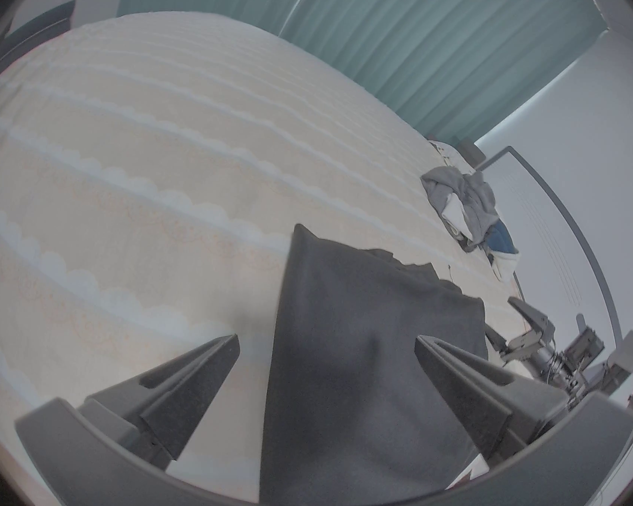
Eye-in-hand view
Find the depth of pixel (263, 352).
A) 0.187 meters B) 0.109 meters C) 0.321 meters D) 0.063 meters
B) 0.109 meters

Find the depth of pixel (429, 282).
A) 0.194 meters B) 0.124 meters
A) 0.194 meters

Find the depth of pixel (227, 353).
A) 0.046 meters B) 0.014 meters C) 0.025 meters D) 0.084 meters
D) 0.084 meters

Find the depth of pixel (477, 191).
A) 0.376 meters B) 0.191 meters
A) 0.376 meters

